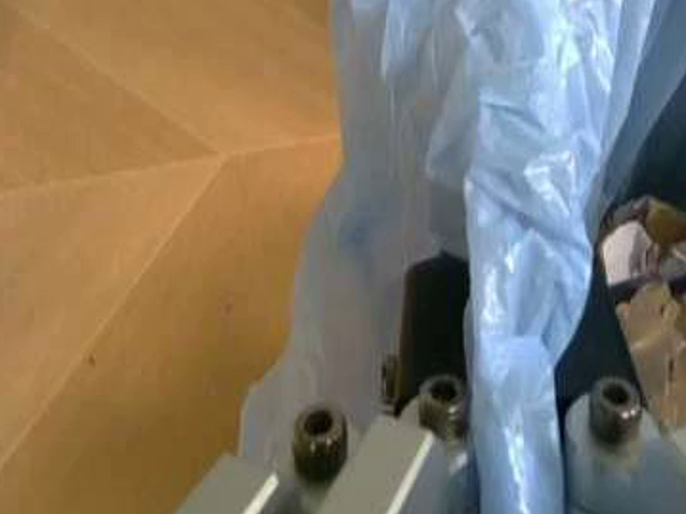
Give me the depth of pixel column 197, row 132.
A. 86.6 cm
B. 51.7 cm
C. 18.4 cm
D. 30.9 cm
B
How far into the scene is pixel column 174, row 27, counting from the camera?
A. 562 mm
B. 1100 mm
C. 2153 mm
A
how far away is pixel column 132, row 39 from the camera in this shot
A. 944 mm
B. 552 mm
B
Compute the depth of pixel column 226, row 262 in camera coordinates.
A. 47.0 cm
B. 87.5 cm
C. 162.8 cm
A
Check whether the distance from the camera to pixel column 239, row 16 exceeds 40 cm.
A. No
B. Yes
B
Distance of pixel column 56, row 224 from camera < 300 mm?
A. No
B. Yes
A
